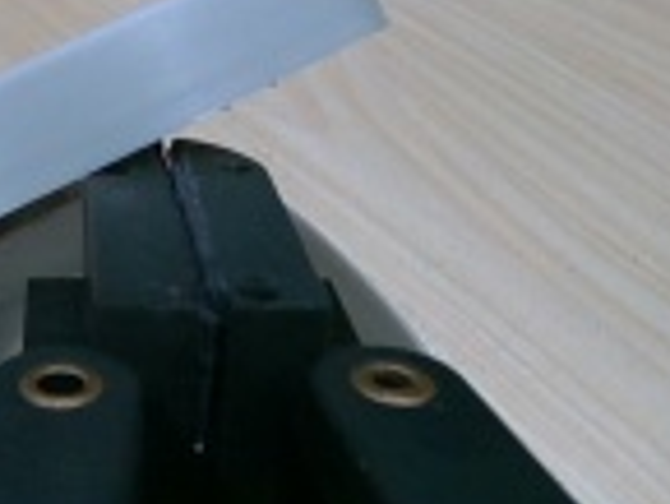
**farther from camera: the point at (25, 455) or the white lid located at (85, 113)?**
white lid located at (85, 113)

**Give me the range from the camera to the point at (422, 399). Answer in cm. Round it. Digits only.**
8

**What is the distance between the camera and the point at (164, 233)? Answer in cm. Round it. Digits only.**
9

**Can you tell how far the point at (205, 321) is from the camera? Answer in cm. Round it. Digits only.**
8

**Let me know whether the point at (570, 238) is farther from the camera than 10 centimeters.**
yep

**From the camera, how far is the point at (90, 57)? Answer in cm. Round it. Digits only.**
10

